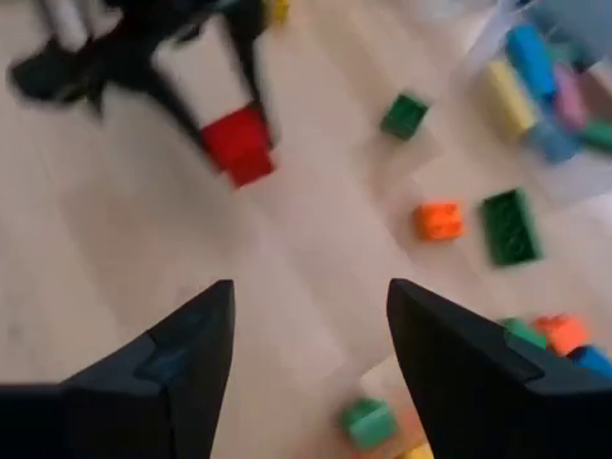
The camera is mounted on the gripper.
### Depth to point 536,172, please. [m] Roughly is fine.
0.42 m

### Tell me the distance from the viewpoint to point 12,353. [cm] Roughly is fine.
28 cm

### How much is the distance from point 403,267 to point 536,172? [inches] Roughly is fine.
7 in

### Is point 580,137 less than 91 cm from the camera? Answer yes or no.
Yes

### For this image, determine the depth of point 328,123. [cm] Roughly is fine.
39 cm

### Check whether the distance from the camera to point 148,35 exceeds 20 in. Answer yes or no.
No

